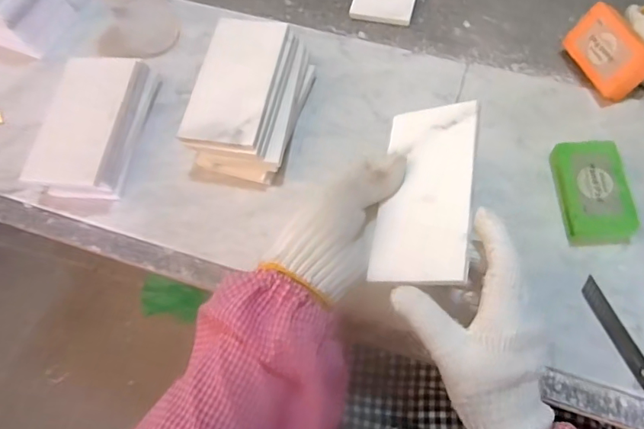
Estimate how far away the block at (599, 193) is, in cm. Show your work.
Edge pixels: (582, 142), (606, 244)
Actual span ~ 10.3 cm
Apparent span = sqrt((606 - 582)**2 + (244 - 142)**2) = 105 px
Focal length ~ 510 px
Depth = focal length * actual span / apparent span = 510 * 10.3 / 105 = 50.0 cm
